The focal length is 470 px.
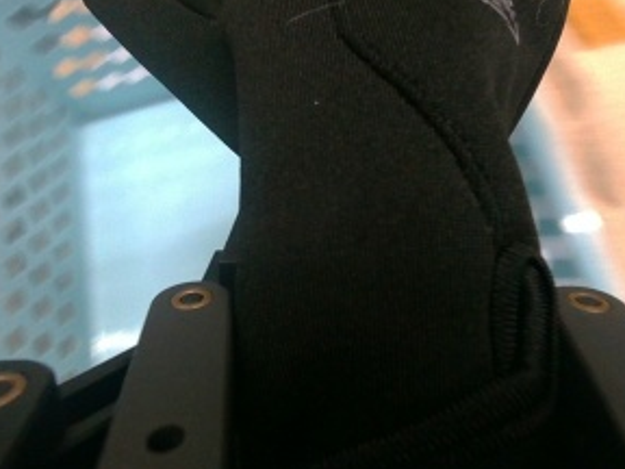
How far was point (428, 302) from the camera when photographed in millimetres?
73

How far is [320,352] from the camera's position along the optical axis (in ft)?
0.239

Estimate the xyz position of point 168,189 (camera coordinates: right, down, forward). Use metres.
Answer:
(-0.075, -0.023, 0.250)

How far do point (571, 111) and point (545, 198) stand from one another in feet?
0.349

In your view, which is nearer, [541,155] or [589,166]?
[541,155]

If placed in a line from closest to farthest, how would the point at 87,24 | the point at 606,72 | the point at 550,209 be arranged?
the point at 550,209, the point at 87,24, the point at 606,72

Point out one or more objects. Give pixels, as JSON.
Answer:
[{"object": "black glove", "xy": [383, 174]}, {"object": "basket", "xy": [35, 196]}]

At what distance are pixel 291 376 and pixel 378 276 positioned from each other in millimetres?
21

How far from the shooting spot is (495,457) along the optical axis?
0.066 meters

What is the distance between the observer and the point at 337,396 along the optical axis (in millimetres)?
71

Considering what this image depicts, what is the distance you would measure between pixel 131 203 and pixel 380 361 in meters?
0.211

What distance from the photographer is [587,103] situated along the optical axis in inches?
9.56

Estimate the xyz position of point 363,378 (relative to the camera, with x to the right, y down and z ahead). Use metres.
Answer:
(0.008, 0.022, 0.071)

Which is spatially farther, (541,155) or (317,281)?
(541,155)

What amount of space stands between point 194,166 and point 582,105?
0.208 meters

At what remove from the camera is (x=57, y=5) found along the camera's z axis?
0.705 ft

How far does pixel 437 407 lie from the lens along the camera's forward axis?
69 millimetres

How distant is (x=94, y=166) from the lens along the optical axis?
25.8 centimetres
